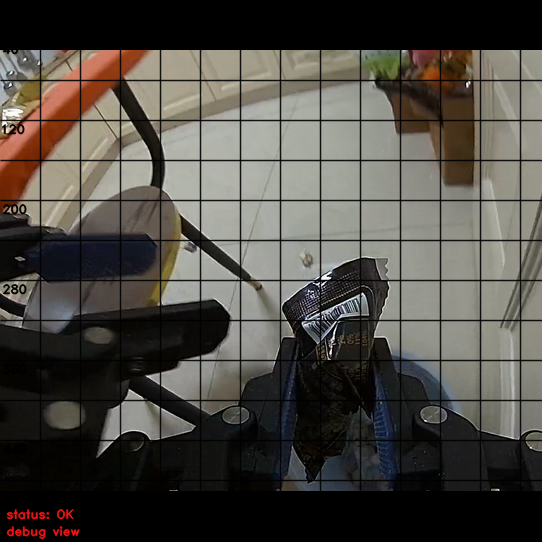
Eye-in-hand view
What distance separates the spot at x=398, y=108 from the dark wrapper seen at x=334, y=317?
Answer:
46 inches
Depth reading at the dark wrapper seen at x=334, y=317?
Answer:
4 inches
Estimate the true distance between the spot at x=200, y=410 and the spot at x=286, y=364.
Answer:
18 inches
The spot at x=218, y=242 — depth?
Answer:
46 inches
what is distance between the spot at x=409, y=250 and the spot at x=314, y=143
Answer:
25 inches
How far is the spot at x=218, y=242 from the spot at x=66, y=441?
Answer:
44 inches
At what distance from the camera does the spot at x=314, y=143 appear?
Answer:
50 inches
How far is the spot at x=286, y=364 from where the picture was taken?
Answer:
4 inches
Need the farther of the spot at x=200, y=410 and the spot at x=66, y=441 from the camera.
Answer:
the spot at x=200, y=410
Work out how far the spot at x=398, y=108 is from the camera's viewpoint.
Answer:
41 inches
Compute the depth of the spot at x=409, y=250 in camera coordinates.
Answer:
34 inches
